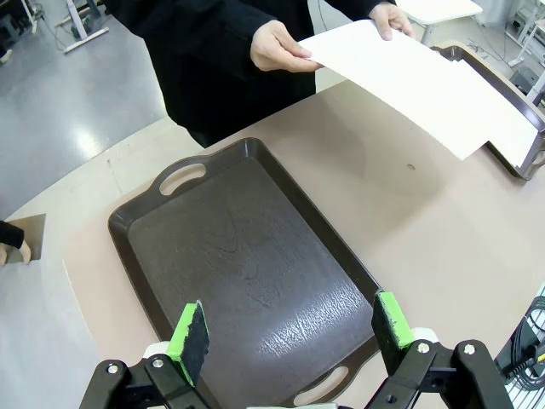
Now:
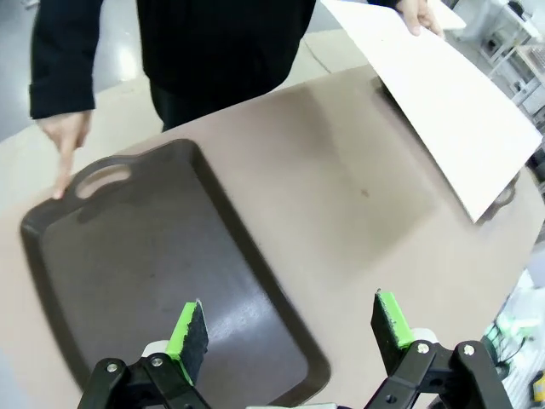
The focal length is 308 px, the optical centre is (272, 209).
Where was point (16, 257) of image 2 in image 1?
[104, 252]
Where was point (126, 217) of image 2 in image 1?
[206, 207]
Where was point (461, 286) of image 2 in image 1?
[510, 245]
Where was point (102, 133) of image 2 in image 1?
[161, 159]
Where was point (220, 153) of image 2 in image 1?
[280, 148]
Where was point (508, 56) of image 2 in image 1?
[533, 34]
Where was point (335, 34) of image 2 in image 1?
hidden
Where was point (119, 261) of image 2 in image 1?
[203, 243]
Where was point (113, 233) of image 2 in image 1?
[196, 222]
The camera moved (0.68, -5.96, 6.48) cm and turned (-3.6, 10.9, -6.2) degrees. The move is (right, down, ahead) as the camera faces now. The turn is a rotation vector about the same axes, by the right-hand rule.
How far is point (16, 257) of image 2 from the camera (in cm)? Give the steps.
Match in image 1: (104, 252)
Lens distortion: too large to triangulate
Depth ≈ 32.9 cm
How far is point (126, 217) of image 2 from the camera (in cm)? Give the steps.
Match in image 1: (206, 207)
Lens distortion: too large to triangulate
Depth ≈ 38.6 cm
